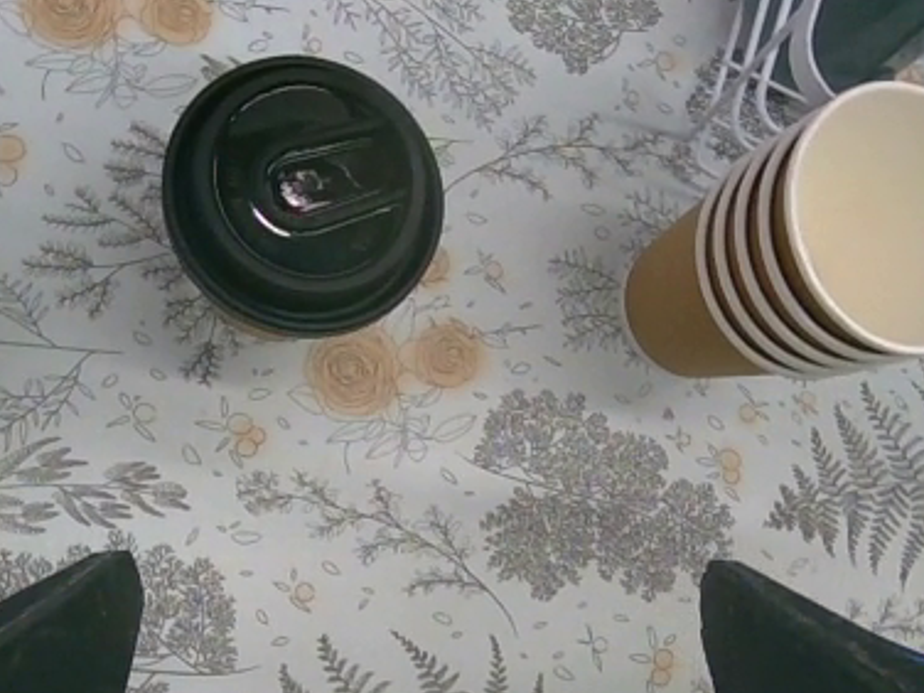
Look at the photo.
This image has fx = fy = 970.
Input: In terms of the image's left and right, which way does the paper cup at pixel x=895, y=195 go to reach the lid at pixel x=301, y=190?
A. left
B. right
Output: A
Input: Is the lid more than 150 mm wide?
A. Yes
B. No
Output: B
